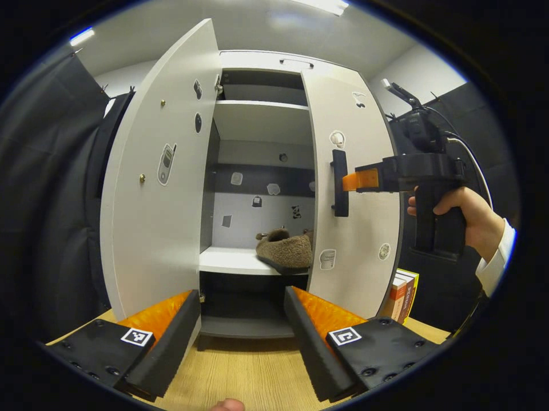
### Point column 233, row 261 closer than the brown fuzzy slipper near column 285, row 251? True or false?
False

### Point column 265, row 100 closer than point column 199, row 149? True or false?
False

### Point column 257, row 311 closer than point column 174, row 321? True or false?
False

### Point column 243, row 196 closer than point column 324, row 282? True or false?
False

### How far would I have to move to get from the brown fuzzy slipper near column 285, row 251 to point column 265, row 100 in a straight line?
About 63.7 cm

